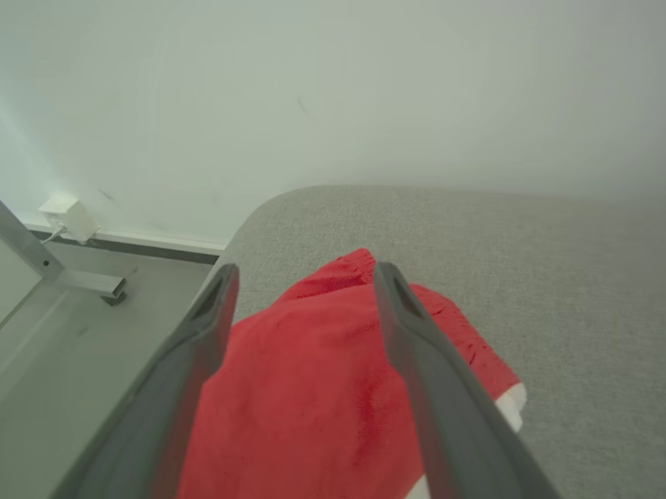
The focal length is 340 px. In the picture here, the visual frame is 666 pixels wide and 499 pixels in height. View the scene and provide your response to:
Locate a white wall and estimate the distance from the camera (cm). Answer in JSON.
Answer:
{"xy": [343, 91], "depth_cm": 40.6}

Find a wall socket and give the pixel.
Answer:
(69, 217)

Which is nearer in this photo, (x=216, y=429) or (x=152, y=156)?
(x=216, y=429)

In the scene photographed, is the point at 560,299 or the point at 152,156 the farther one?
the point at 152,156

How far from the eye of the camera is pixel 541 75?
36.0 cm

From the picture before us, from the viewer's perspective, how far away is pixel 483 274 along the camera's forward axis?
26.2 cm

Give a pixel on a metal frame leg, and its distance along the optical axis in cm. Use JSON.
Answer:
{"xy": [11, 228], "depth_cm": 57.2}

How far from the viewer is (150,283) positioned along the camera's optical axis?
75.4cm

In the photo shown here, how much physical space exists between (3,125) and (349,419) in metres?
0.78

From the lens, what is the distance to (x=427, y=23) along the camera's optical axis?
34.9cm

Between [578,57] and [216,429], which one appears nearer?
[216,429]

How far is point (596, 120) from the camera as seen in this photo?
0.38 meters

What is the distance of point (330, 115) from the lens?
42.8 centimetres

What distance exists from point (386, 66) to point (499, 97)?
12.6cm

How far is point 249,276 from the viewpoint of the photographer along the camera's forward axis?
29.1 centimetres

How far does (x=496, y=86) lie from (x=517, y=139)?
6.7 cm

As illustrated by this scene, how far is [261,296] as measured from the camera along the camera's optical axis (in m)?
0.27

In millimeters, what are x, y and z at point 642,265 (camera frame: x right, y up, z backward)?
(231, -12, -263)

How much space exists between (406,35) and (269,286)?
0.29 m

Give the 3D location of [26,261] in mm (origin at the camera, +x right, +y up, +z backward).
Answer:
(-619, -23, -607)
